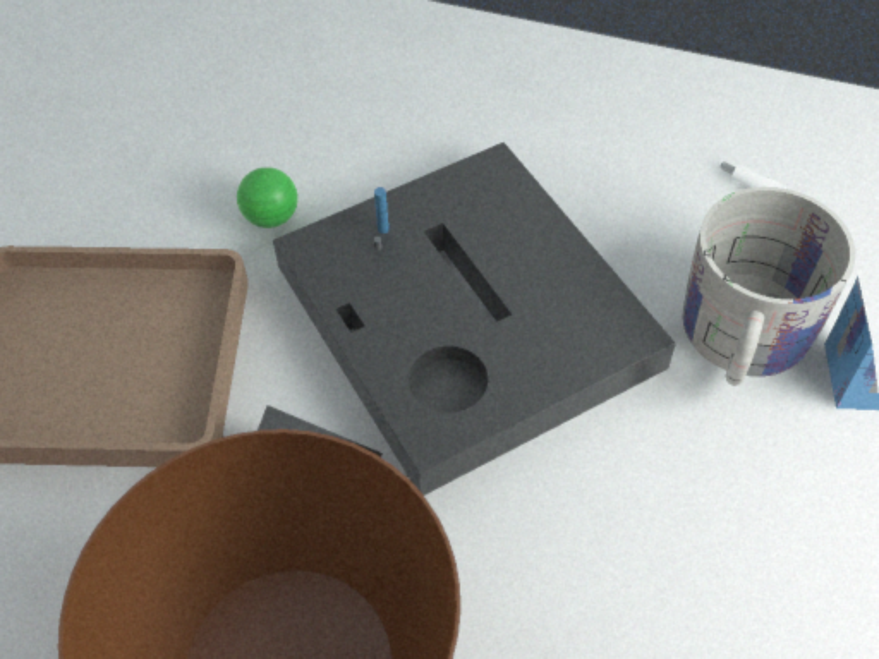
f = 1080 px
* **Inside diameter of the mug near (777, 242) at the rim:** 8 centimeters
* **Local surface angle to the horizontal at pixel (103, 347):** 0°
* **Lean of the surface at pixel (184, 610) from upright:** 31°
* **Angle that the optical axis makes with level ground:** 55°
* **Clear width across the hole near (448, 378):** 5 centimeters
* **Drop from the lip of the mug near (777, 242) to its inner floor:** 7 centimeters
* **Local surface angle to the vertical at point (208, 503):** 19°
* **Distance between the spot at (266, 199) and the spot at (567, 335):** 21 centimeters
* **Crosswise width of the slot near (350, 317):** 1 centimeter
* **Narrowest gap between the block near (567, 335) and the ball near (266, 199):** 2 centimeters
